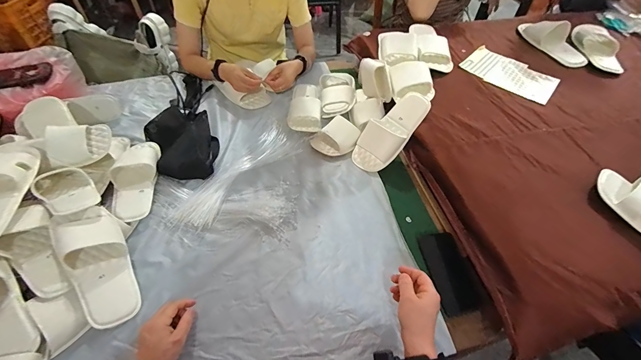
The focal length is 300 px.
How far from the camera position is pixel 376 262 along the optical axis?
2.056 feet

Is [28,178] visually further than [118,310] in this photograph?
Yes

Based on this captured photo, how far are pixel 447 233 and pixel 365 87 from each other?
48.4 centimetres

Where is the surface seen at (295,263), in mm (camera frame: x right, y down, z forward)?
(-50, 171, 620)

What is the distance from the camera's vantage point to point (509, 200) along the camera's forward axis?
0.59m

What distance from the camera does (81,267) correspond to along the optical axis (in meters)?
0.56

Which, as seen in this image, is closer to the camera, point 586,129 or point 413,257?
point 413,257

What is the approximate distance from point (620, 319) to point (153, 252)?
852mm

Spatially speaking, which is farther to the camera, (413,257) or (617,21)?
(617,21)

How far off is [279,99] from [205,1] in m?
0.40

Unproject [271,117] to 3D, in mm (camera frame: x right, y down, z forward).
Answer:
(-147, -188, 898)

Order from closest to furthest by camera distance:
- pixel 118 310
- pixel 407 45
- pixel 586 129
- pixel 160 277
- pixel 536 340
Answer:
1. pixel 536 340
2. pixel 118 310
3. pixel 160 277
4. pixel 586 129
5. pixel 407 45

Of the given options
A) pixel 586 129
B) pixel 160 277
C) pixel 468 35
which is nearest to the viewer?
pixel 160 277

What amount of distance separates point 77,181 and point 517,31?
1.41m

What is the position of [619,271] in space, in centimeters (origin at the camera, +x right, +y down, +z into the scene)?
(50.2, 15.5, 50.6)

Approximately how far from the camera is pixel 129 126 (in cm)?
86.5

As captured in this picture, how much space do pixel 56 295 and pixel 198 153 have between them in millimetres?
396

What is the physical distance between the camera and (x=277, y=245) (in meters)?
0.64

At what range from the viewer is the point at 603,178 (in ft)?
2.01

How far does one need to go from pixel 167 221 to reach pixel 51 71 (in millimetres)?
580

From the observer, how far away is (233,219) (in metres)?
0.68

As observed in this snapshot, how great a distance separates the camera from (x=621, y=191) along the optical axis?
58.7cm

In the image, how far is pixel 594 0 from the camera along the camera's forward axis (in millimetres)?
1151
